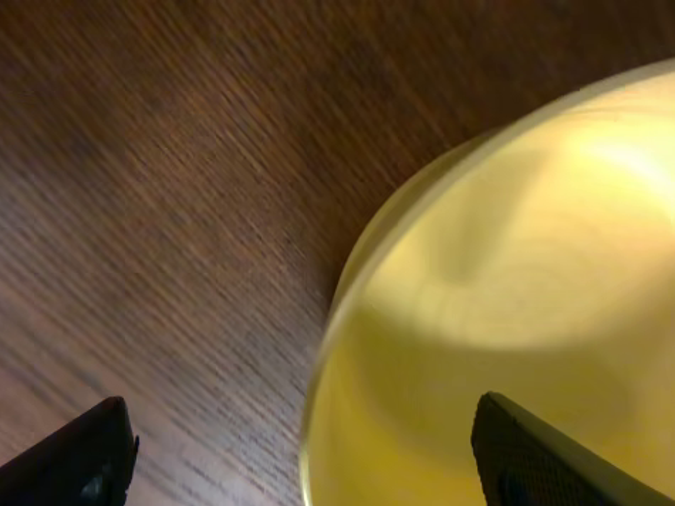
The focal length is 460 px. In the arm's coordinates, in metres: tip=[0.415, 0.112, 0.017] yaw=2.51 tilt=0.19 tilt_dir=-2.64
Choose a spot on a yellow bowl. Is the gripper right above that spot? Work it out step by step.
Yellow bowl: pixel (552, 282)
Spot straight below the gripper: (297, 358)
Offset right in the picture ≈ 0.064 m
Offset up in the picture ≈ 0.021 m
Picture right, in the arm's axes = (cos(yaw), sin(yaw)) = (cos(2.51), sin(2.51)) = (-0.807, 0.590)
Picture up, in the arm's axes = (-sin(yaw), cos(yaw)) = (-0.590, -0.807)
Move = offset right × picture right + offset up × picture up = 0.064 × (-0.807, 0.590) + 0.021 × (-0.590, -0.807) = (-0.064, 0.021) m
Goal = tip + move = (0.415, 0.112) + (-0.064, 0.021) = (0.351, 0.133) m
Distance to move = √((-0.064)² + 0.021²) = 0.067 m
Lined up (within 0.02 m)? 0.067 ≥ 0.02, so no
